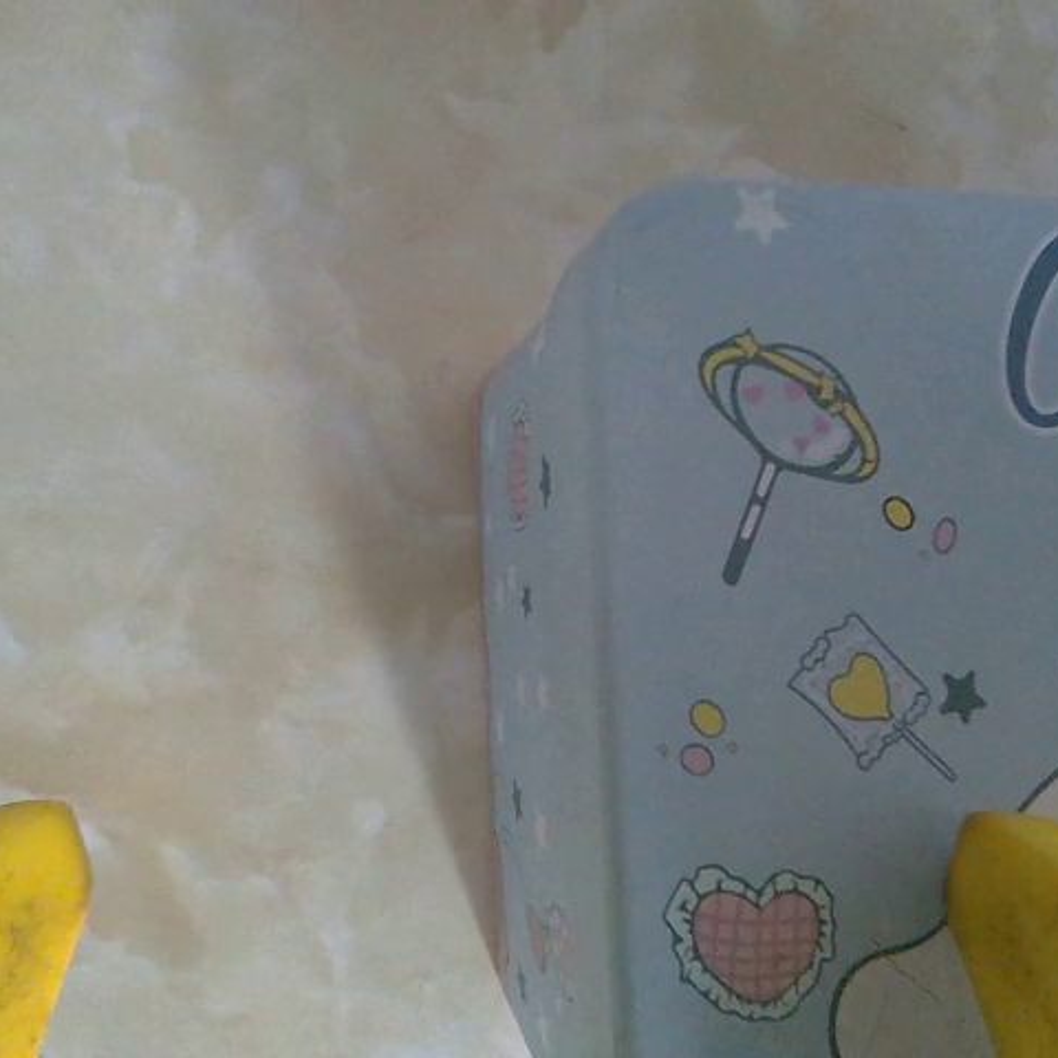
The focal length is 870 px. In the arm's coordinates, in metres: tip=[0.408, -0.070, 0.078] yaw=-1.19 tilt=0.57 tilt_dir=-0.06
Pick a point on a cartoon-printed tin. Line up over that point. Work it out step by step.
Cartoon-printed tin: at (856, 501)
Spot straight below the gripper: (421, 746)
Gap right in the image ≈ 0.035 m
Gap up in the image ≈ 0.038 m
Image right, in the arm's axes = (cos(yaw), sin(yaw)) = (cos(-1.19), sin(-1.19)) = (0.372, -0.928)
Image up, in the arm's axes = (-sin(yaw), cos(yaw)) = (0.928, 0.372)
Move = gap right × image right + gap up × image up = 0.035 × (0.372, -0.928) + 0.038 × (0.928, 0.372) = (0.048, -0.018) m
Target = tip + move = (0.408, -0.070) + (0.048, -0.018) = (0.456, -0.088) m
Distance to move = √(0.048² + (-0.018)²) = 0.051 m
Already lined up (within 0.02 m)? 0.051 ≥ 0.02, so no
